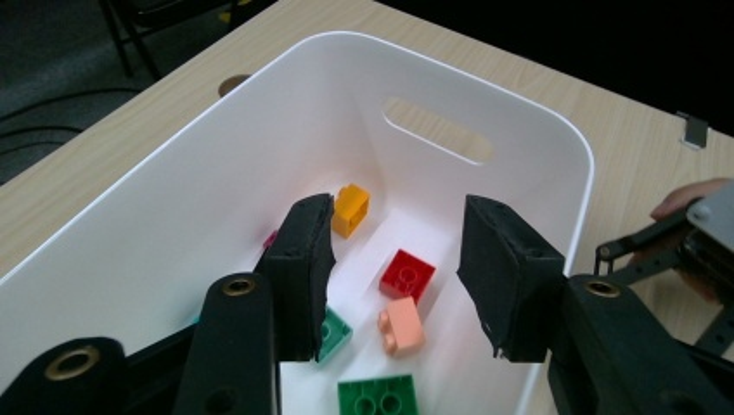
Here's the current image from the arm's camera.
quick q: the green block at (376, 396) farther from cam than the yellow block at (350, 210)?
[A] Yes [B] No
B
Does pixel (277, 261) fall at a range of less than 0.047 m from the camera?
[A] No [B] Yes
A
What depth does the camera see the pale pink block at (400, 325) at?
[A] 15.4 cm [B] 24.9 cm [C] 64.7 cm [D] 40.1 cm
B
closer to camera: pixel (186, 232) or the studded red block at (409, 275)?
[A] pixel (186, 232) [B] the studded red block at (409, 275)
A
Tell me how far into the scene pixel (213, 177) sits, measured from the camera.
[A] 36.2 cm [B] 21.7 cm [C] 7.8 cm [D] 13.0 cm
B
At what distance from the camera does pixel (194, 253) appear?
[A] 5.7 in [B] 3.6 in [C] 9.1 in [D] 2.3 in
C
